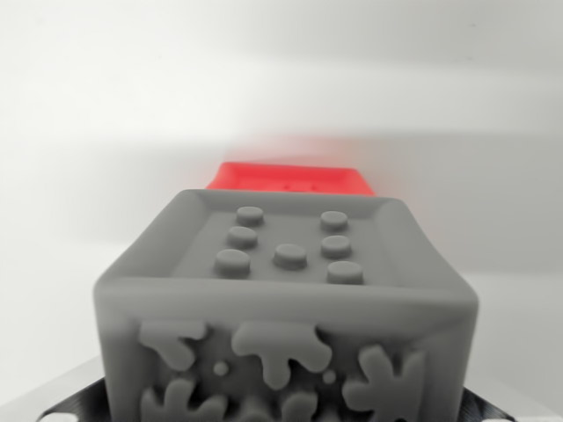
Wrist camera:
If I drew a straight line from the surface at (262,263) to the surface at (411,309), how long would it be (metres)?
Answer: 0.026 meters
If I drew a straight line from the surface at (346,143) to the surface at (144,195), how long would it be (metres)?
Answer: 0.084 meters
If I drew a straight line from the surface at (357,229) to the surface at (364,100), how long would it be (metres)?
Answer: 0.089 meters
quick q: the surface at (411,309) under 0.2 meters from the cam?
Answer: yes
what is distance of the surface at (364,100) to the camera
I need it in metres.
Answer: 0.169 meters
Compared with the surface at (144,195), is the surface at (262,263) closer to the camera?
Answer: yes
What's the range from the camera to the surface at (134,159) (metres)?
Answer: 0.178 meters
